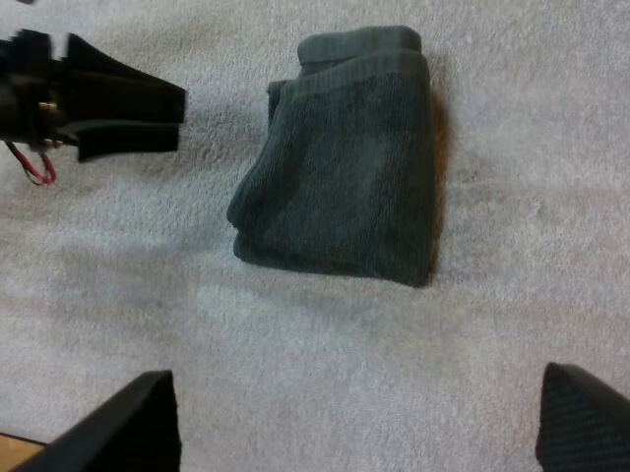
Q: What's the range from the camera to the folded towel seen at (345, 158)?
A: Its depth is about 0.349m.
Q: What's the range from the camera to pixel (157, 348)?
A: Its depth is about 0.395m.
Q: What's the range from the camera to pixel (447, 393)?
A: Its depth is about 0.314m.
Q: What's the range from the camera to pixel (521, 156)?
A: Its depth is about 0.325m.
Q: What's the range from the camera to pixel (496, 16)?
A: Its depth is about 0.348m.
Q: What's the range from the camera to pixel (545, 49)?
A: Its depth is about 0.333m.
